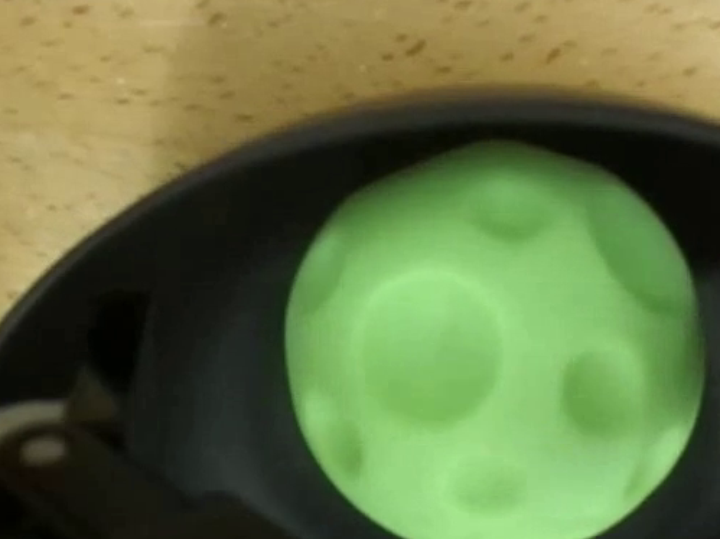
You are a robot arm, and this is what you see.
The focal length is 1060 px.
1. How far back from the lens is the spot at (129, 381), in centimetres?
roughly 12.5 centimetres
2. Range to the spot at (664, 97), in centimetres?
roughly 18.6 centimetres
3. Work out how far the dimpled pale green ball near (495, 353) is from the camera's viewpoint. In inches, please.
roughly 5.7 inches
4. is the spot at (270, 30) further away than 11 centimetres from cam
yep
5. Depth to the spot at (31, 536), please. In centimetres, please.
roughly 10.1 centimetres
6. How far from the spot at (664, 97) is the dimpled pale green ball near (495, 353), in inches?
roughly 2.6 inches
